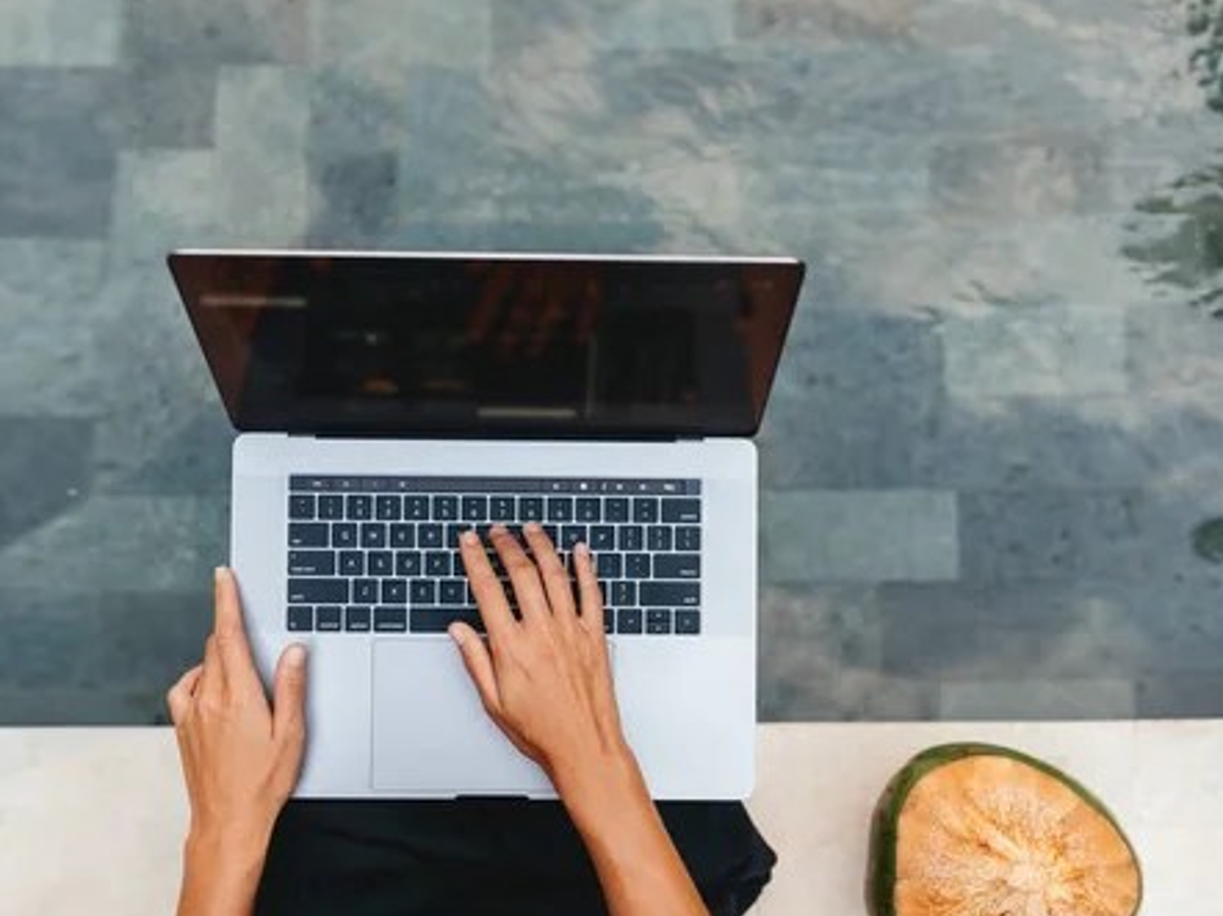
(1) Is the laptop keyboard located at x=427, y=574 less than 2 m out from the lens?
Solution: Yes
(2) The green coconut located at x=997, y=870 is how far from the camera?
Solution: Roughly 1.22 m
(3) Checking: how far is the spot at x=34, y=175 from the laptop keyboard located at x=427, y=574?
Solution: Roughly 0.49 m
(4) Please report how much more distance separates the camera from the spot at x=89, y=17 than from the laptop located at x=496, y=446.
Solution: Roughly 0.25 m
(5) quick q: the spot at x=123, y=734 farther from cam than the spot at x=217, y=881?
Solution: Yes
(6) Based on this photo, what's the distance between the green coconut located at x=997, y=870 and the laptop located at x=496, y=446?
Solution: Roughly 0.42 m
